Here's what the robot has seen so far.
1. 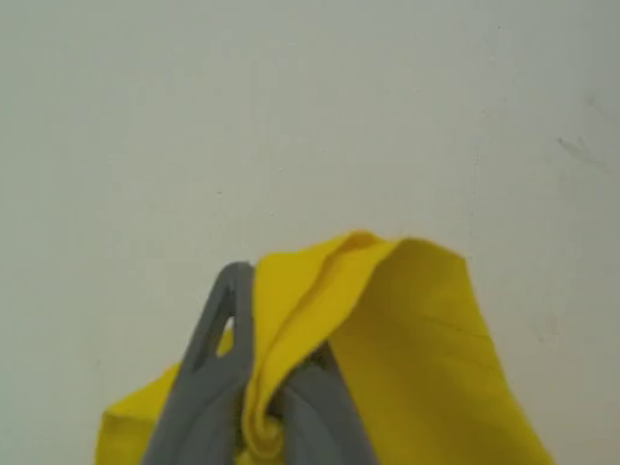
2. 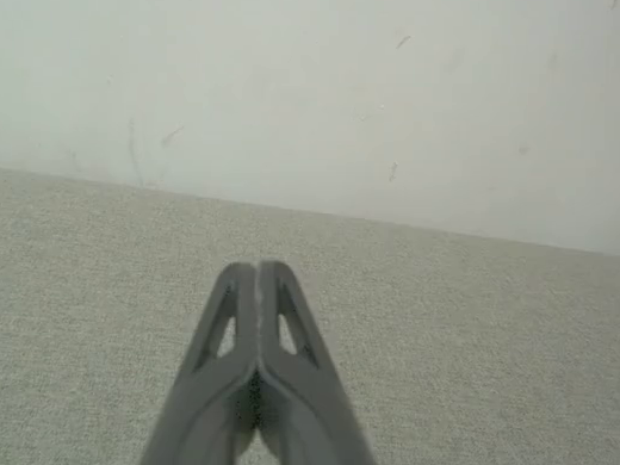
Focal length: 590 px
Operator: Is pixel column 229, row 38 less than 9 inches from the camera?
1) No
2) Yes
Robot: 1
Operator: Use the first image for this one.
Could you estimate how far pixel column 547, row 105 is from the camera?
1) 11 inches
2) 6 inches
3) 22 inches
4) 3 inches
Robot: 1
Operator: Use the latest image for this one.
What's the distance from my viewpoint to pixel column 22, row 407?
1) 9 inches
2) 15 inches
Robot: 1
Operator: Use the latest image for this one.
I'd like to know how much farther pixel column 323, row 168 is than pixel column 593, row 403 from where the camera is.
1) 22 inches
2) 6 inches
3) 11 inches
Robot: 3
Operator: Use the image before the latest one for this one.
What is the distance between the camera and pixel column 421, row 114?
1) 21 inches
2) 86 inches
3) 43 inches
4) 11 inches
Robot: 4
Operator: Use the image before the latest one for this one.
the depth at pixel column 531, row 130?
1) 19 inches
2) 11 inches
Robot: 2
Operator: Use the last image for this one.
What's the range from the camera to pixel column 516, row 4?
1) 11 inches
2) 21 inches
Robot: 2
